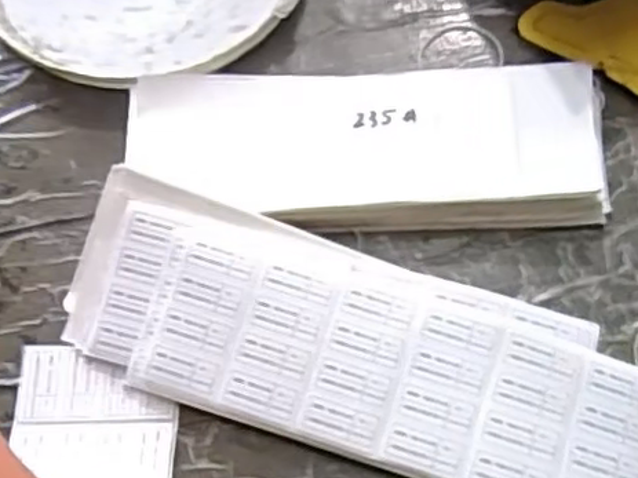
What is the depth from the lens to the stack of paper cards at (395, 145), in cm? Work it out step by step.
Edges: (123, 163), (604, 148)
Actual span across the line of sight ≈ 27.1 cm
Span in pixels = √((604 − 123)² + (163 − 148)²) = 481 px
Focal length ≈ 850 px
Distance from the camera = focal length × actual span ÷ span in pixels = 850 × 27.1 ÷ 481 = 47.9 cm
